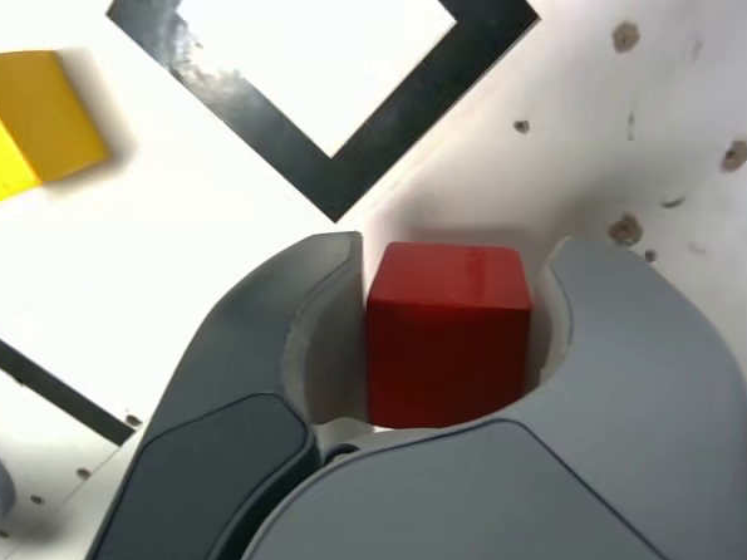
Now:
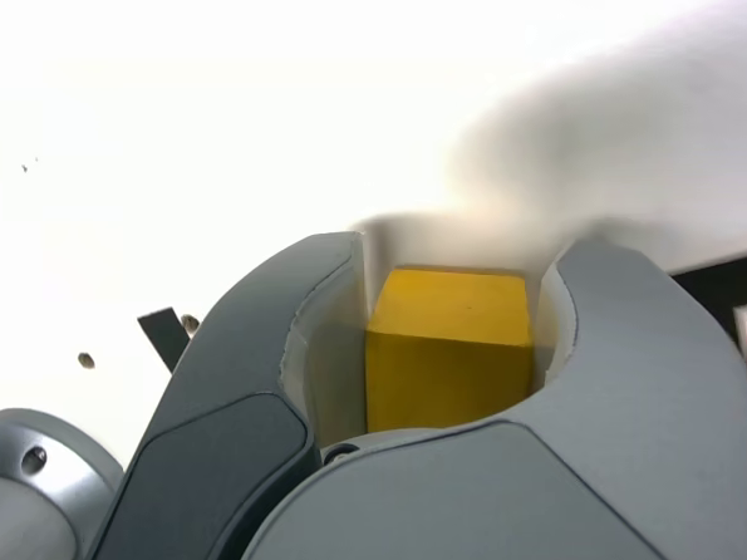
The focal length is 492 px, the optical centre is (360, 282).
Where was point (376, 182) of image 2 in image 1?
out of view
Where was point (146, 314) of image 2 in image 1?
out of view
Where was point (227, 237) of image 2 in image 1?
out of view
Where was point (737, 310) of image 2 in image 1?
[176, 10]
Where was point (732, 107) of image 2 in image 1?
out of view
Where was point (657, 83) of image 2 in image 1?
out of view
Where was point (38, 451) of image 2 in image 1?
out of view
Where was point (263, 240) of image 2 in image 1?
out of view
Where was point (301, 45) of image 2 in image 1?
out of view
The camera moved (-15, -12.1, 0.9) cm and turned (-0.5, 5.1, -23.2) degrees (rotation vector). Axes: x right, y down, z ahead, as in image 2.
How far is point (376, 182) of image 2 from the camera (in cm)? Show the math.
Match in image 1: out of view, so can't triangulate
Depth ~ 16.0 cm
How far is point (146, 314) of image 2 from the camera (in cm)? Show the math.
Match in image 1: out of view, so can't triangulate
Depth ~ 20.5 cm
